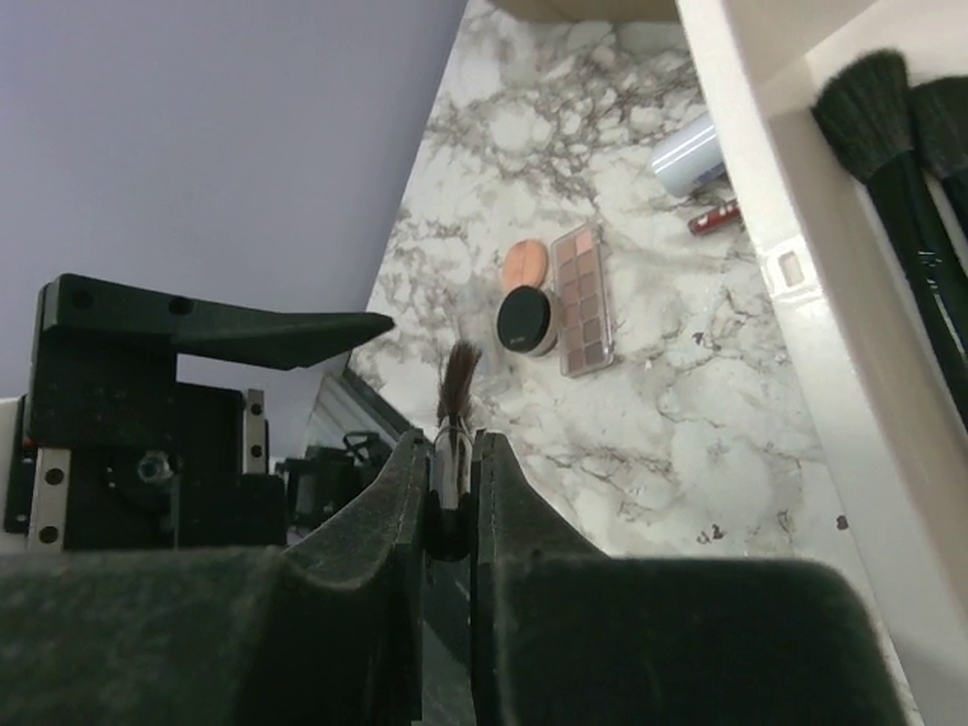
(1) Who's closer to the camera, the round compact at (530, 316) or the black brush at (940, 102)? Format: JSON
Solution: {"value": "black brush"}
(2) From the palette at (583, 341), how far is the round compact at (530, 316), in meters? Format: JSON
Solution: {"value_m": 0.055}
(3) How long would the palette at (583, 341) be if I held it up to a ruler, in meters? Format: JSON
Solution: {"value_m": 0.129}
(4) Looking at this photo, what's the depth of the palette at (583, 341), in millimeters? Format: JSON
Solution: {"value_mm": 508}
